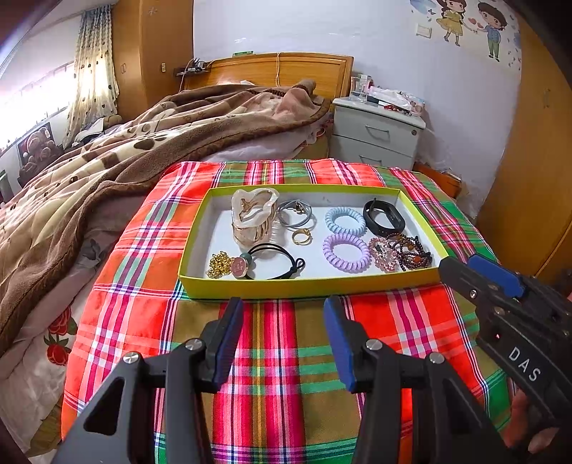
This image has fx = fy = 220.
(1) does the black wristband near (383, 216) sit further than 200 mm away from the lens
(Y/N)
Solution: Y
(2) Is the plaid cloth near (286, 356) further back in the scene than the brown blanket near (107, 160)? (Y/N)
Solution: N
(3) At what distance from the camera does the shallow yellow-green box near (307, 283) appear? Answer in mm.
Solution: 180 mm
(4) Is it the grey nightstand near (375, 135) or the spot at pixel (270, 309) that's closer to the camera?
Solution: the spot at pixel (270, 309)
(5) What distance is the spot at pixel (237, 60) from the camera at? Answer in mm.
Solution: 1168 mm
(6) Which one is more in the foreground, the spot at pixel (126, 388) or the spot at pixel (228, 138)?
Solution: the spot at pixel (126, 388)
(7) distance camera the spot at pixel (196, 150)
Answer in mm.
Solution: 483 mm
